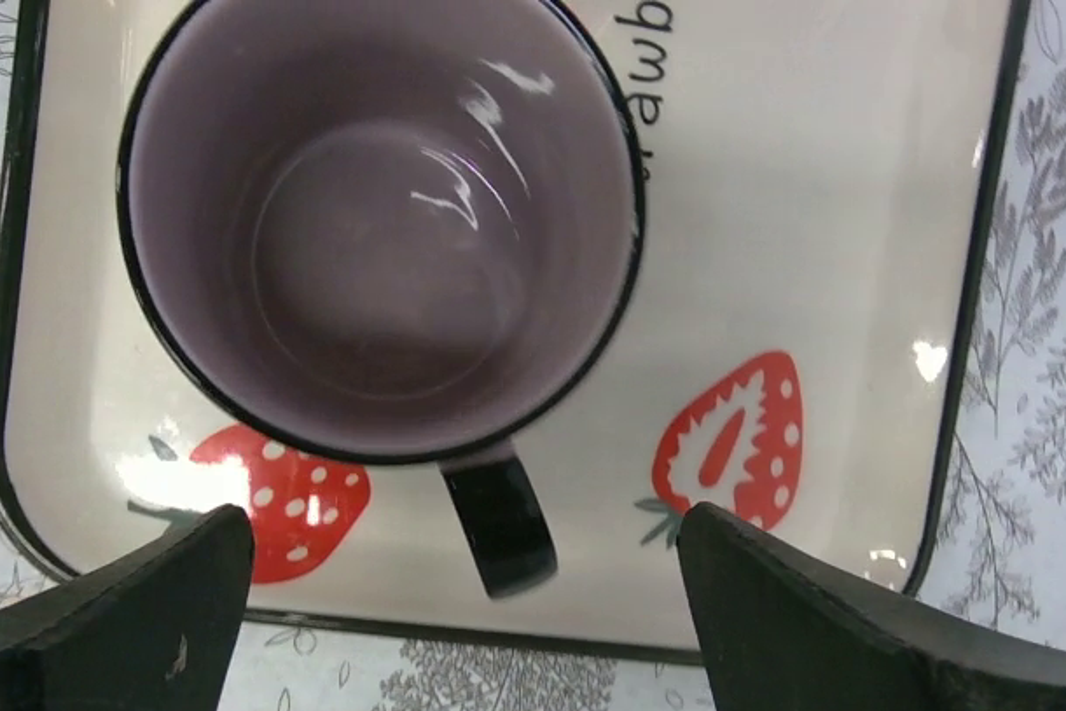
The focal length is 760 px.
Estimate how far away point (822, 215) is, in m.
0.225
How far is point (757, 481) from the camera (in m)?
0.228
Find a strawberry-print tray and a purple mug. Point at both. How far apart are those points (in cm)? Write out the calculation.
Strawberry-print tray: at (818, 109), depth ≈ 22.2 cm
Purple mug: at (381, 196), depth ≈ 20.6 cm
Difference across the image ≈ 13.1 cm
Depth difference = 22.2 - 20.6 = 1.6 cm
Straight-line distance = √(difference across the image² + depth difference²) = √(13.1² + 1.6²) = 13.2 cm
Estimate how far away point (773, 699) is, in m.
0.104
